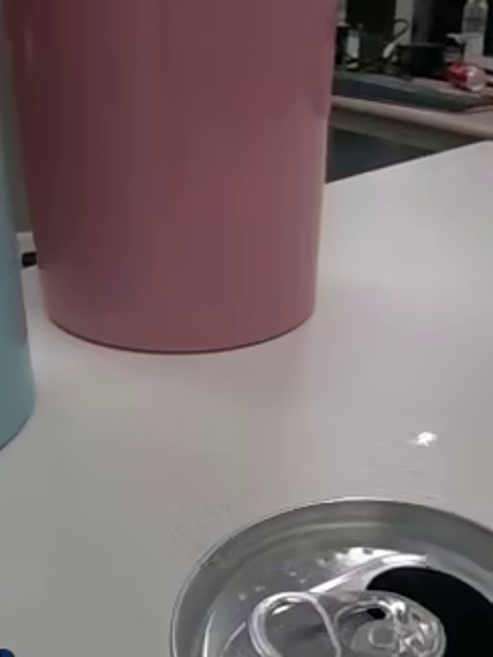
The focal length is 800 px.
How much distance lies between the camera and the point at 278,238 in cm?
39.4

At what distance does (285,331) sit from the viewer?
419 millimetres

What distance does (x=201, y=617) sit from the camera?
95 mm

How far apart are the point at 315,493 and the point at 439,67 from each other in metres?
2.014

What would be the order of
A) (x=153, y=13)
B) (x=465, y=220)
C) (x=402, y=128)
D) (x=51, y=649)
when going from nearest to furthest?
(x=51, y=649) < (x=153, y=13) < (x=465, y=220) < (x=402, y=128)

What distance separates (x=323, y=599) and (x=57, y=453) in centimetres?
23.3

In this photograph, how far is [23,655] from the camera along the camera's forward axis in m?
0.217

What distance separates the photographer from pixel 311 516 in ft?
0.370

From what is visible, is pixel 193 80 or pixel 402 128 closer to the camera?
pixel 193 80

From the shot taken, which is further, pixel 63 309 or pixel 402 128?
pixel 402 128

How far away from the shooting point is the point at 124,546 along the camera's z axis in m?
0.261

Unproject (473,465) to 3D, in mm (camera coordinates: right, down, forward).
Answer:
(89, 54, 304)

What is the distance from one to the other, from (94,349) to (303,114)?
149 mm

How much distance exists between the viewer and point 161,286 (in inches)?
15.01

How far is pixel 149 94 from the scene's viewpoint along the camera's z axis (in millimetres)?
345

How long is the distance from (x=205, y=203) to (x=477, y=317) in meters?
0.171

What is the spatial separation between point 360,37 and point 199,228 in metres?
2.145

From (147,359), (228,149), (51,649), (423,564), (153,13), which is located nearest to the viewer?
(423,564)

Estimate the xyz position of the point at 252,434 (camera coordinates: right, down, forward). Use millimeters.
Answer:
(3, 44, 327)

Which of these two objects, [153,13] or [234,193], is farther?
[234,193]

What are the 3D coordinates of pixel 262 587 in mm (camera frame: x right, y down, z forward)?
(2, 34, 101)

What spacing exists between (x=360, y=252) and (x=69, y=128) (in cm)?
23.5

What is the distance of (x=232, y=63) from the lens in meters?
0.345
